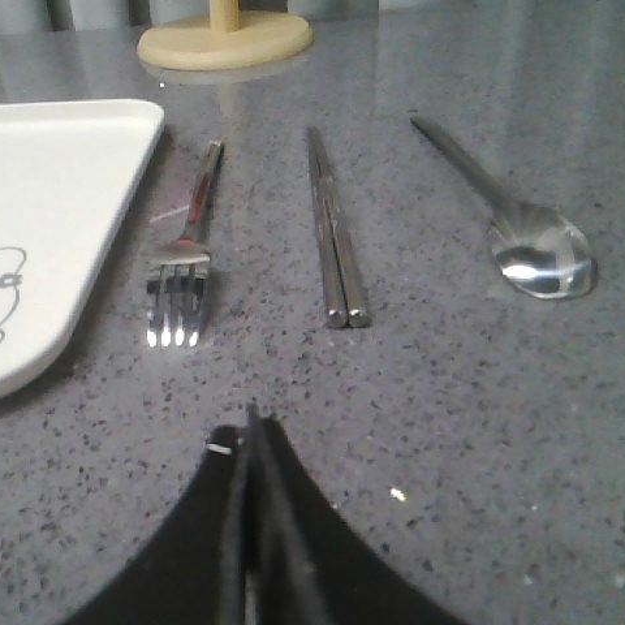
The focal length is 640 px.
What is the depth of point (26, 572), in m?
0.16
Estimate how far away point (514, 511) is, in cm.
16.0
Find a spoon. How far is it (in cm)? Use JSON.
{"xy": [542, 253], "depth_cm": 24.4}
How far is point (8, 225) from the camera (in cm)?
30.4
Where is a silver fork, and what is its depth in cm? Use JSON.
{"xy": [177, 285], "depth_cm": 23.9}
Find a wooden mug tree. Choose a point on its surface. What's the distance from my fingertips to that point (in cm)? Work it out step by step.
Where the fingertips would meet: at (254, 473), depth ≈ 11.7 cm
Wooden mug tree: at (232, 38), depth ≈ 52.9 cm
Ahead = object depth − fingertip depth = 52.9 − 11.7 = 41.2 cm
Right of the fingertips ≈ -0.8 cm
Down from the fingertips ≈ -24.4 cm
Distance = √(ahead² + right² + down²) = √(41.2² + (-0.8)² + (-24.4)²) = 47.9 cm
